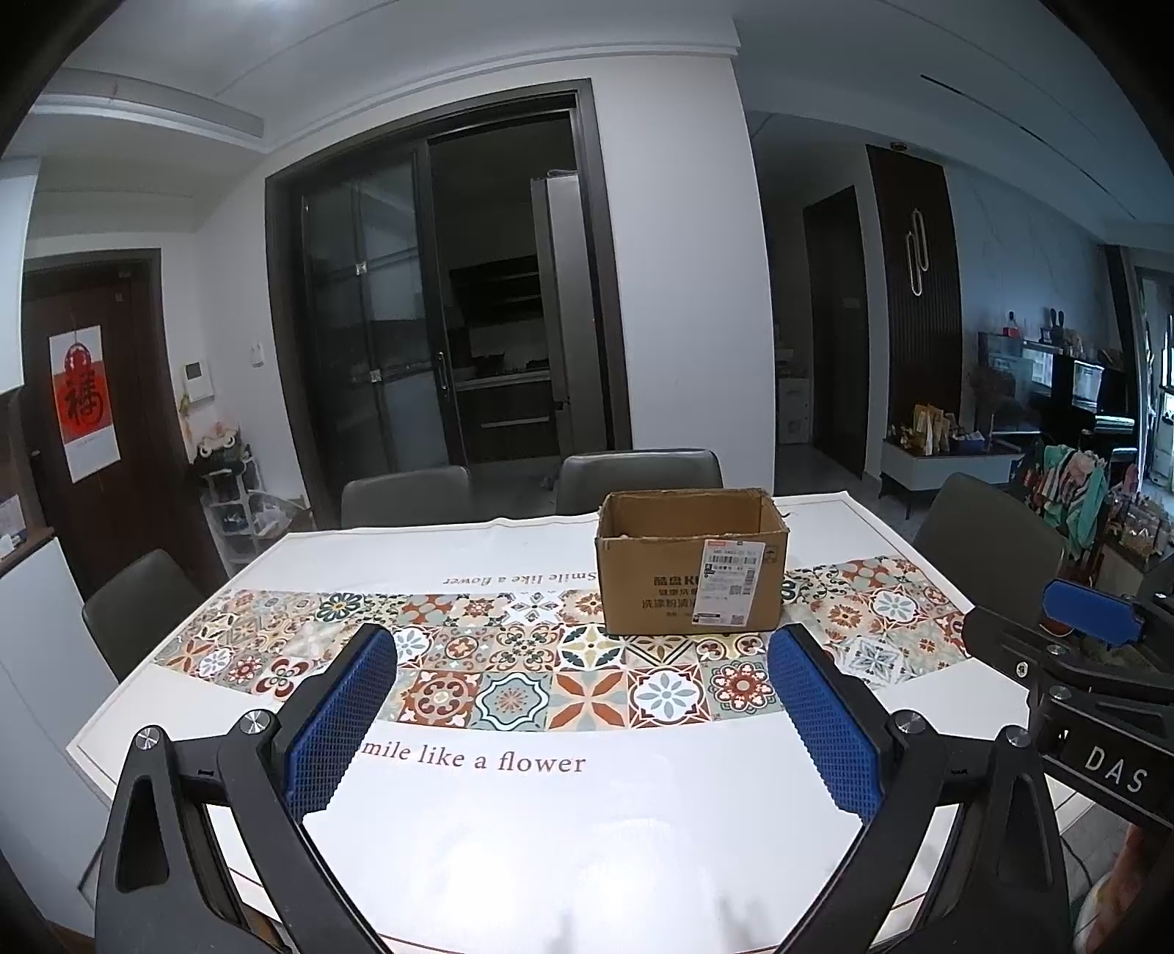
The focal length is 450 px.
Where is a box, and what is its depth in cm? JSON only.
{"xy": [650, 541], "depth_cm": 51.4}
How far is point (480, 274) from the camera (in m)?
3.40
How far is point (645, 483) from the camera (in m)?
0.98
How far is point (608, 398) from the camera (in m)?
1.70
